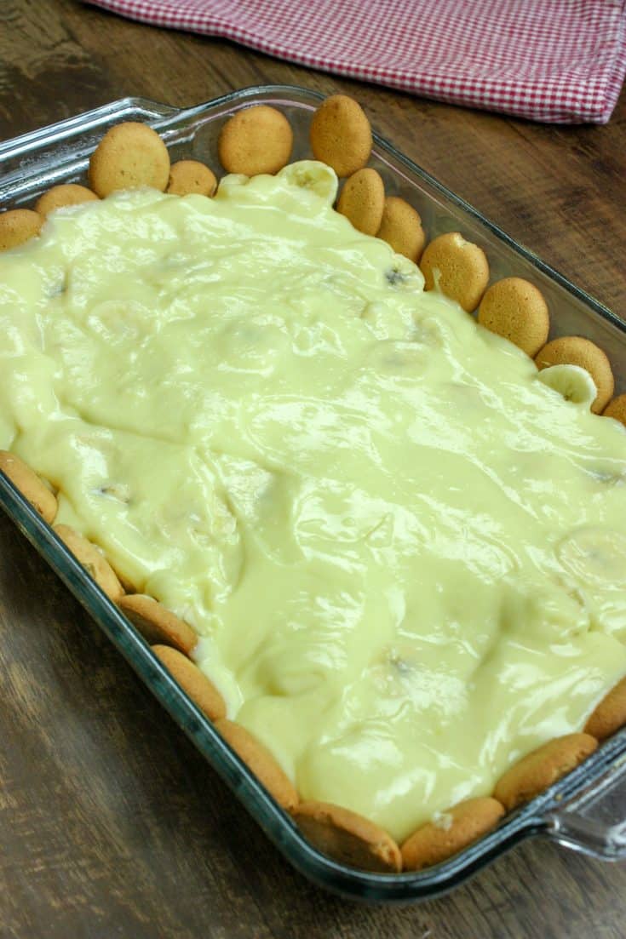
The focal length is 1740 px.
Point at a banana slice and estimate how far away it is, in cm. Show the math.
Location: (312, 179)
Endpoints: (284, 166), (336, 188)
Apparent size = √((336 - 284)² + (188 - 166)²) = 56 px
Physical size ≈ 2.7 cm
Depth = focal length × physical size / apparent size = 1740 × 2.7 / 56 = 83.9 cm
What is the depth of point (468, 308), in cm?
80.1
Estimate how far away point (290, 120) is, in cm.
86.1
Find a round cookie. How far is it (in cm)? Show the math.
Location: (347, 837)
Endpoints: (295, 810), (401, 865)
Apparent size = √((401 - 295)² + (865 - 810)²) = 119 px
Physical size ≈ 4.0 cm
Depth = focal length × physical size / apparent size = 1740 × 4.0 / 119 = 58.5 cm
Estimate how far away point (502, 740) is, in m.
0.631
